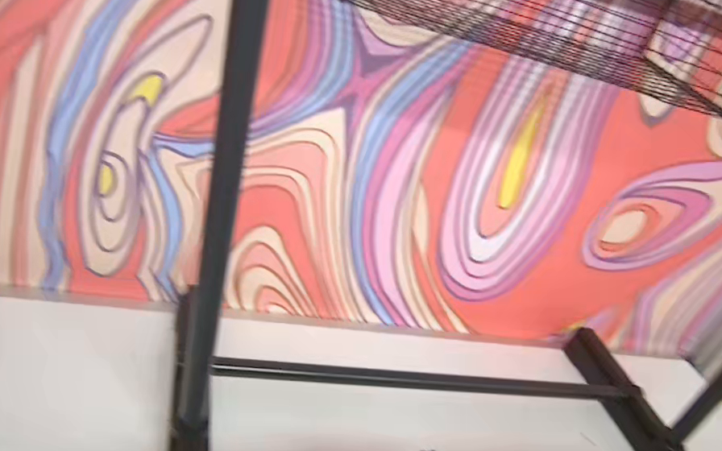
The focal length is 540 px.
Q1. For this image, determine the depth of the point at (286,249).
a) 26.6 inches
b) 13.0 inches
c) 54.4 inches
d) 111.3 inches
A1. a

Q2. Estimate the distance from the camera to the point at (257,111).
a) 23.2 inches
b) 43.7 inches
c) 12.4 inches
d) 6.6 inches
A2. a

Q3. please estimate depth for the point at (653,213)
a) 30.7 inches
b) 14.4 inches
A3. a

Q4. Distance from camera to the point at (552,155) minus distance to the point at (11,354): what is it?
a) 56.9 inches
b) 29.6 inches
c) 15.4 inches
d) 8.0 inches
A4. d

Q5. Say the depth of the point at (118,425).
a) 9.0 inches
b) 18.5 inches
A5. b

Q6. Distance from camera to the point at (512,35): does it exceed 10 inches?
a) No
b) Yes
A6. b

